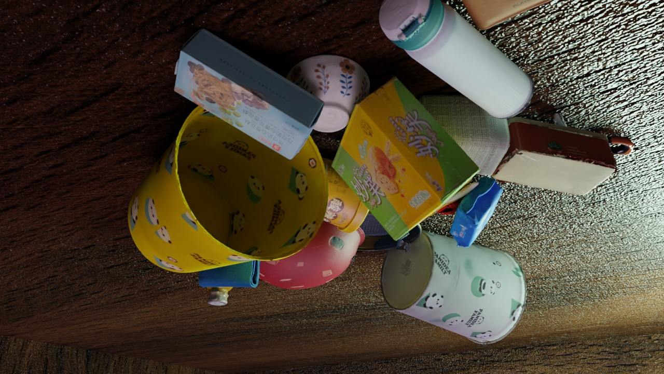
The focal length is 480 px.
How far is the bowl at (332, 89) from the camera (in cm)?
62.7
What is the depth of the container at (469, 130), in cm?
67.1
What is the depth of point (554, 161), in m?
0.683
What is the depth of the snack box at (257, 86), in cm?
57.8
